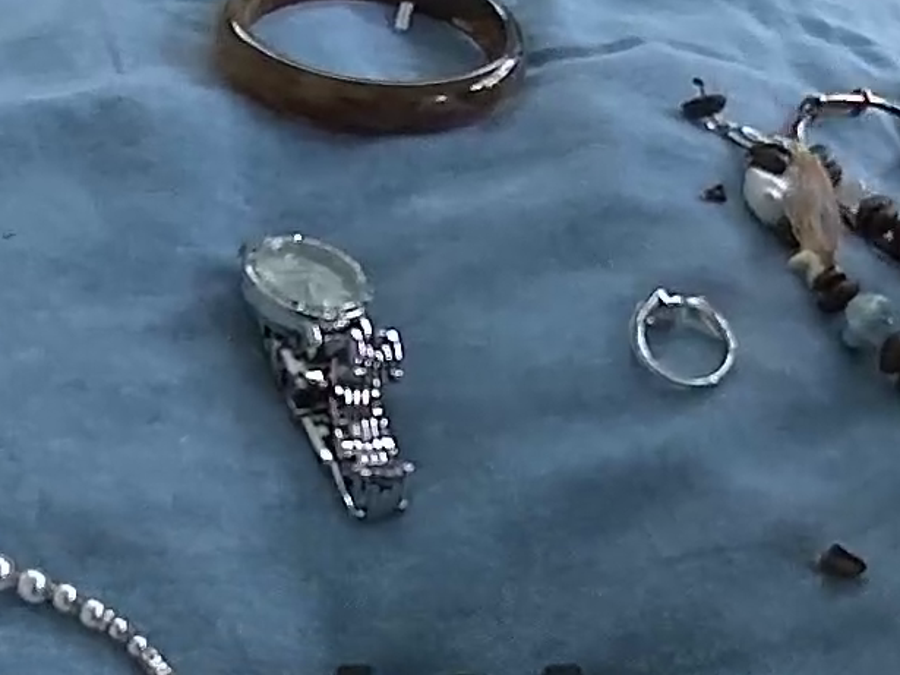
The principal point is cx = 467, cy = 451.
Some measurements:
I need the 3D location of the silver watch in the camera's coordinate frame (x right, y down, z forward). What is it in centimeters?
[-2.6, -2.9, 15.1]
